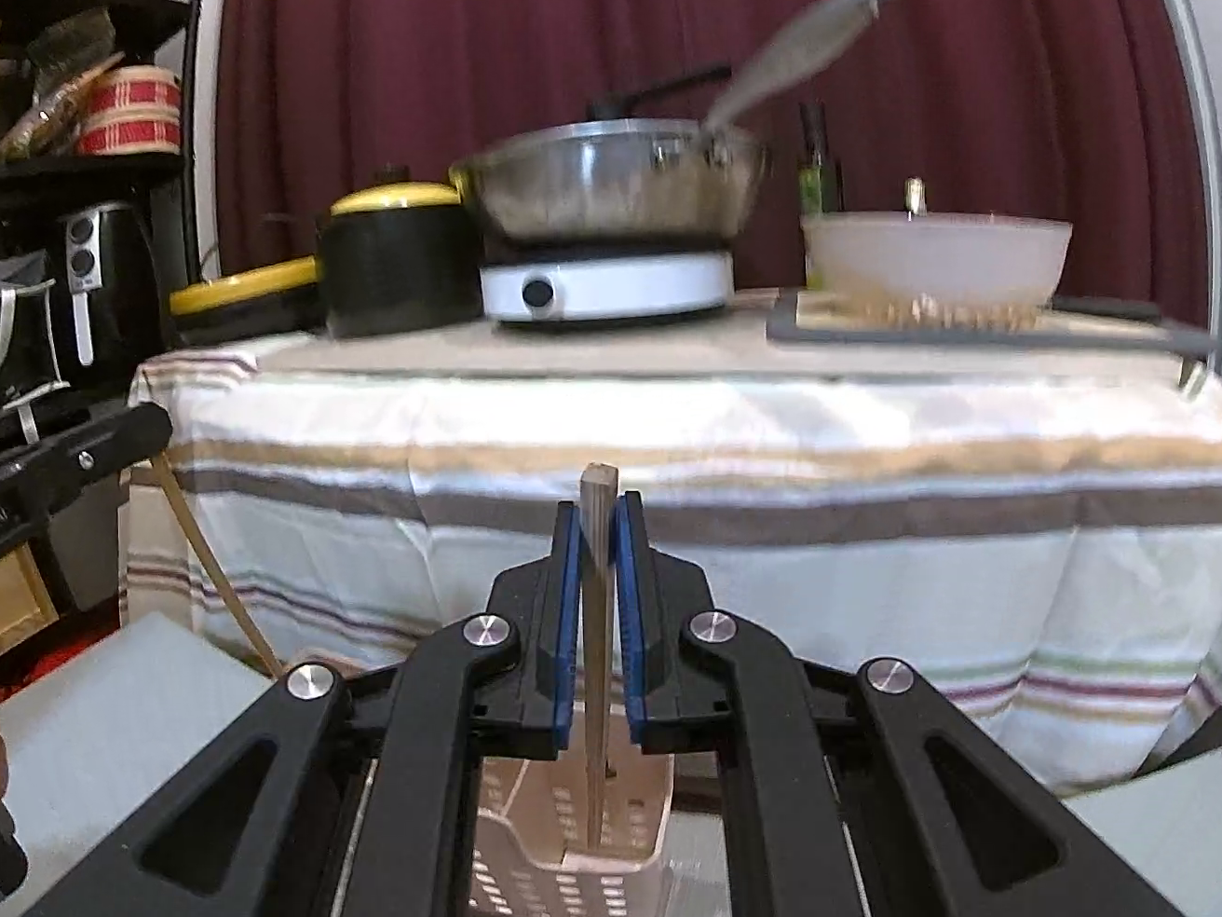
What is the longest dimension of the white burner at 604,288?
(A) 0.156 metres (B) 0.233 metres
B
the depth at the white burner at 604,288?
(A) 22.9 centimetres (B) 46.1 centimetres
B
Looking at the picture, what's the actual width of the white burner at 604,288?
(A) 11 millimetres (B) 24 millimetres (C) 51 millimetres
C
